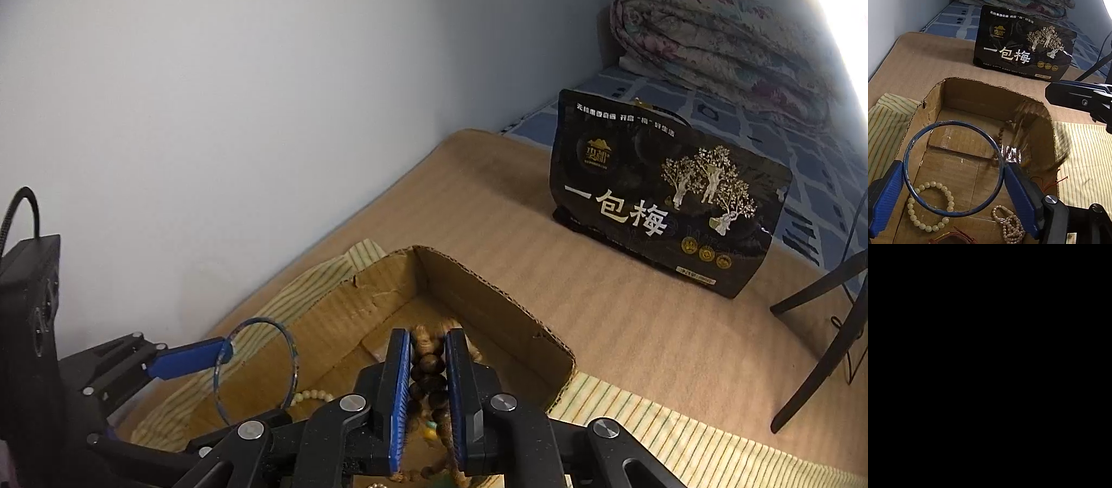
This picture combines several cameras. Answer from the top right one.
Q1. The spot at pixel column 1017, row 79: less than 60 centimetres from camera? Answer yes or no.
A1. yes

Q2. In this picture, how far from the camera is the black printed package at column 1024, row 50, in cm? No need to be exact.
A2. 37 centimetres

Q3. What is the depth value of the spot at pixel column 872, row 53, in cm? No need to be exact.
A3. 30 centimetres

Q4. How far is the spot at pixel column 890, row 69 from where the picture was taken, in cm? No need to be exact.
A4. 32 centimetres

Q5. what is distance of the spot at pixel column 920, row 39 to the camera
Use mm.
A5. 418 millimetres

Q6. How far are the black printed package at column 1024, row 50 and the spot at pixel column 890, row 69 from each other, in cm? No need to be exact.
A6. 30 centimetres

